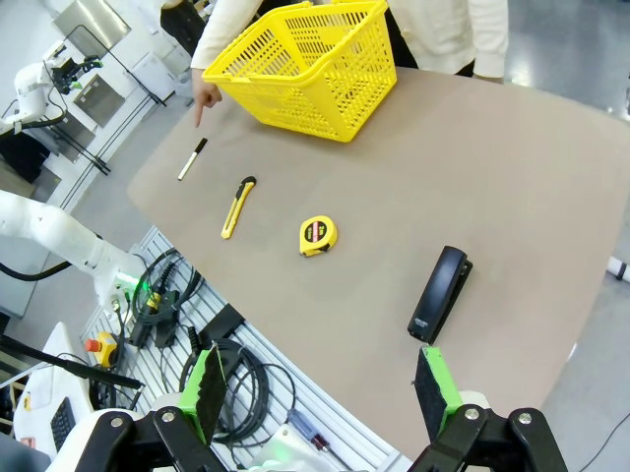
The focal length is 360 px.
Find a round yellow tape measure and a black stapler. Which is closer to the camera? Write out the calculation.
Round yellow tape measure: at (317, 234), depth ≈ 54.6 cm
Black stapler: at (439, 292), depth ≈ 39.0 cm
Depths: 39.0 < 54.6
Closer to the camera: black stapler
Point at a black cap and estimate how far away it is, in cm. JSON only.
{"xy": [202, 145], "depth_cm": 89.9}
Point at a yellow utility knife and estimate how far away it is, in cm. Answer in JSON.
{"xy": [236, 208], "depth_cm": 68.8}
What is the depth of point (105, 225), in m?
3.015
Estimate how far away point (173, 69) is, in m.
3.884
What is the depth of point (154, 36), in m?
3.527
